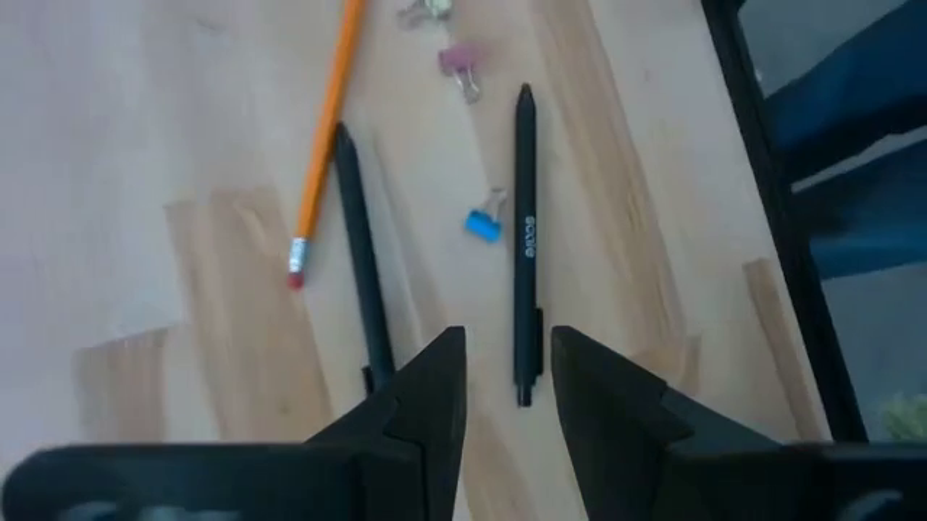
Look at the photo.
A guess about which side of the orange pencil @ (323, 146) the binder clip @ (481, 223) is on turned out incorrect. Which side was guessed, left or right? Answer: left
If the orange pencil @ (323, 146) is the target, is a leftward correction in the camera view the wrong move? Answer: no
